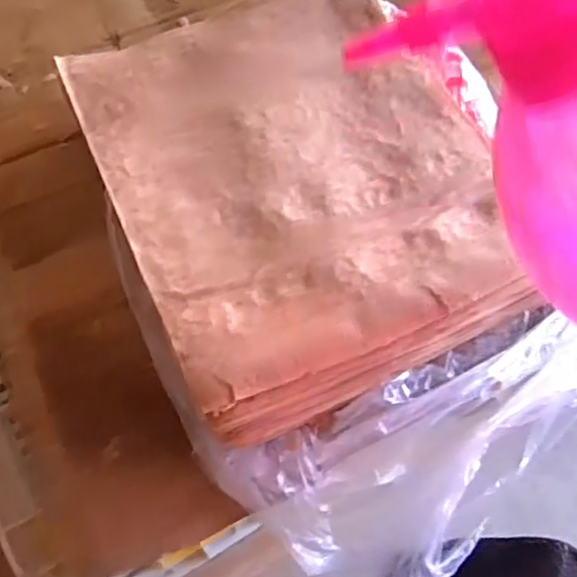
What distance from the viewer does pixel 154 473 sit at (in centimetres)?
51.2

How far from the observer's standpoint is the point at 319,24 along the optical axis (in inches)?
25.26

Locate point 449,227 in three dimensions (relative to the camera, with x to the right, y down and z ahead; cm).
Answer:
(12.7, -4.8, 52.2)

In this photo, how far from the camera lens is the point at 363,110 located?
59.7cm

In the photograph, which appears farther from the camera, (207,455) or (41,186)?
(41,186)

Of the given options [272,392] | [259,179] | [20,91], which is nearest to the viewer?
[272,392]

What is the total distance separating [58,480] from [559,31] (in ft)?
1.477

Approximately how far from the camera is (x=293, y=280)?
0.498 metres

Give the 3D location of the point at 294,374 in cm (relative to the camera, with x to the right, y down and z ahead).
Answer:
(0.4, 6.0, 45.3)

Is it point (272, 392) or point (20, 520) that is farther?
point (20, 520)

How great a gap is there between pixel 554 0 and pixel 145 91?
0.414m

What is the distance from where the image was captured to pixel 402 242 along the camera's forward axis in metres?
0.516

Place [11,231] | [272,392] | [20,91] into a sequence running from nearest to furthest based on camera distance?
1. [272,392]
2. [11,231]
3. [20,91]

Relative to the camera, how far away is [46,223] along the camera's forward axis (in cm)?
62.0

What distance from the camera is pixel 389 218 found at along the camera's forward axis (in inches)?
20.87

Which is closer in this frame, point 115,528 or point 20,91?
point 115,528

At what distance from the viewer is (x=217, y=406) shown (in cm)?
43.8

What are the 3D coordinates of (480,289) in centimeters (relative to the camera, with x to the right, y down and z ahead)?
(14.2, 0.1, 49.0)

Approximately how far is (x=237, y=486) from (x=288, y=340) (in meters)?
0.121

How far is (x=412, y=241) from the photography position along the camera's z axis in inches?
20.40

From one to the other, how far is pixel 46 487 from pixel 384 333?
290 mm

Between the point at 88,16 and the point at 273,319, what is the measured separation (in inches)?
19.40

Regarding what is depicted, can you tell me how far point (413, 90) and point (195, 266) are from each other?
27.0cm
